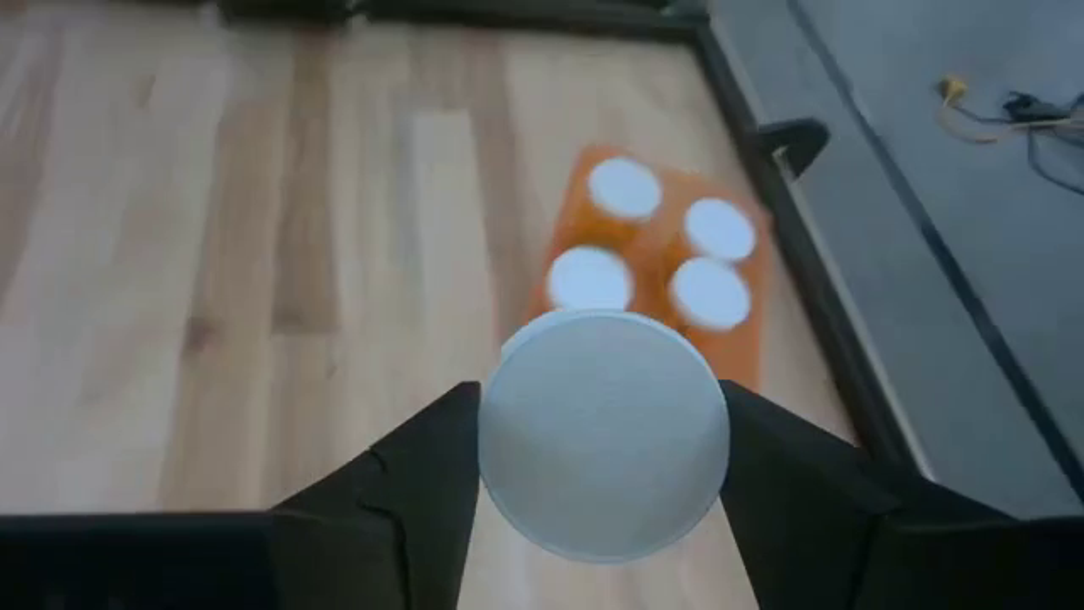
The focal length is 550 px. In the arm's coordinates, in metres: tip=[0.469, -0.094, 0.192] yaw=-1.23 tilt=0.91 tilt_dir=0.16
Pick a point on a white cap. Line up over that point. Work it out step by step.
White cap: pixel (510, 444)
Going straight down, the gripper lands at: (595, 400)
Offset right in the picture ≈ -0.018 m
Offset up in the picture ≈ -0.012 m
Picture right, in the arm's axes = (cos(yaw), sin(yaw)) = (cos(-1.23), sin(-1.23)) = (0.334, -0.942)
Picture up, in the arm's axes = (-sin(yaw), cos(yaw)) = (0.942, 0.334)
Move = offset right × picture right + offset up × picture up = -0.018 × (0.334, -0.942) + (-0.012) × (0.942, 0.334) = (-0.017, 0.013) m
New position = tip + move = (0.469, -0.094) + (-0.017, 0.013) = (0.452, -0.081) m
Distance to move = √((-0.017)² + 0.013²) = 0.021 m
Lined up already (within 0.02 m)? 0.021 ≥ 0.02, so no
